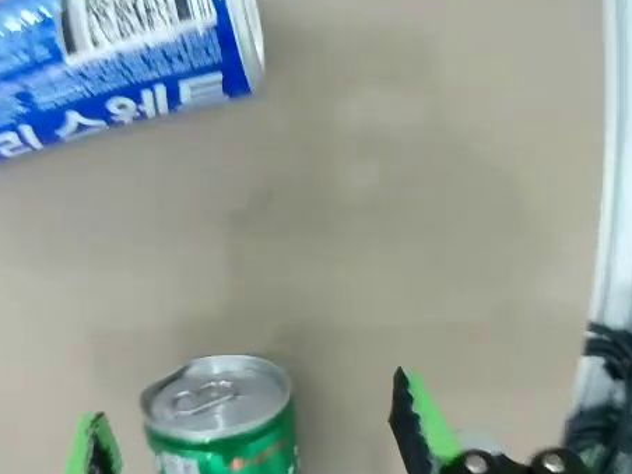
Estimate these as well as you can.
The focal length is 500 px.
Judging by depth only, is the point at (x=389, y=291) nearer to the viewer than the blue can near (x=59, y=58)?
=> No.
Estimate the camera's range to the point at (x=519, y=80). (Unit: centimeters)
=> 17.3
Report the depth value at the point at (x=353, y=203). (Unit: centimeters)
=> 18.3
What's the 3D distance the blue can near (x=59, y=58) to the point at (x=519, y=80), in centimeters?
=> 15.4
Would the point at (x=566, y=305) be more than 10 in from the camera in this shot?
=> No.
